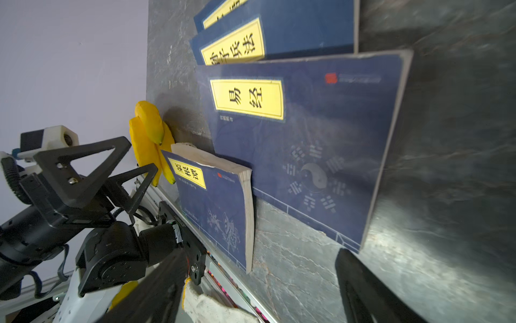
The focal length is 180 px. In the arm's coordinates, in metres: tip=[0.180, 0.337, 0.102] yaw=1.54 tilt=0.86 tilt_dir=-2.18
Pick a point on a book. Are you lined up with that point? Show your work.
Book: at (301, 121)
Where the gripper would land if lowered vertically: (323, 216)
Gap right in the picture ≈ -0.011 m
Gap up in the picture ≈ 0.074 m
Picture right, in the arm's axes = (cos(yaw), sin(yaw)) = (cos(1.54), sin(1.54)) = (0.031, 1.000)
Picture up, in the arm's axes = (-sin(yaw), cos(yaw)) = (-1.000, 0.031)
Move = gap right × picture right + gap up × picture up = -0.011 × (0.031, 1.000) + 0.074 × (-1.000, 0.031) = (-0.074, -0.009) m
Target = tip + move = (0.180, 0.337) + (-0.074, -0.009) = (0.106, 0.328) m
Distance to move = √((-0.074)² + (-0.009)²) = 0.075 m
Lined up (within 0.02 m)? 0.075 ≥ 0.02, so no
